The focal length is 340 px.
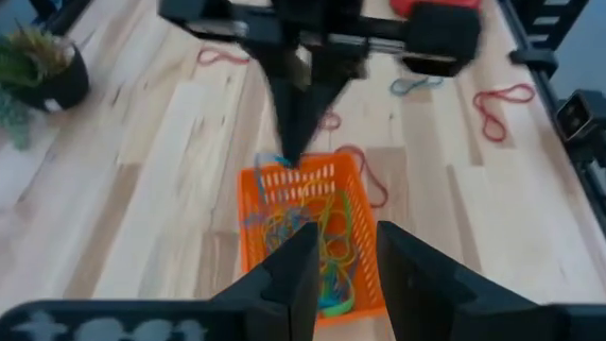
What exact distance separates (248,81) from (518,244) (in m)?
0.389

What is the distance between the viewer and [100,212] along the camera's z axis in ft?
1.263

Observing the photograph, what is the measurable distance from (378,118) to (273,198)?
0.174 metres

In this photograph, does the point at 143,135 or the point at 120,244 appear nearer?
the point at 120,244

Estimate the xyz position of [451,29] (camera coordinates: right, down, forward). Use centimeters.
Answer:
(7.5, -7.1, 17.0)

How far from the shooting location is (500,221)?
0.341m

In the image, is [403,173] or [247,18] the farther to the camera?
[403,173]

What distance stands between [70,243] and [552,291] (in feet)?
1.563

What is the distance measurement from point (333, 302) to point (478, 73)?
0.373 m

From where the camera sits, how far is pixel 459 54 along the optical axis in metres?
0.170

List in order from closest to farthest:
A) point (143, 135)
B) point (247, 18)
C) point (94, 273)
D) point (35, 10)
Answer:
point (247, 18) → point (94, 273) → point (143, 135) → point (35, 10)

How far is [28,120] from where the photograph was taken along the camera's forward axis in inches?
18.83

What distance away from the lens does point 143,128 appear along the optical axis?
45.5 cm

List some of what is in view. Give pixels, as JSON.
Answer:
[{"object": "blue rubber band", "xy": [261, 173]}, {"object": "orange mesh bin", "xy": [340, 172]}]

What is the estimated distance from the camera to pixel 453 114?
0.429 metres

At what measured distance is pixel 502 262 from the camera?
31.6cm

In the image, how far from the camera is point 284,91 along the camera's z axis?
0.699 ft

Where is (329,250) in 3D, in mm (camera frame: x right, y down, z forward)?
(26, 78, 334)
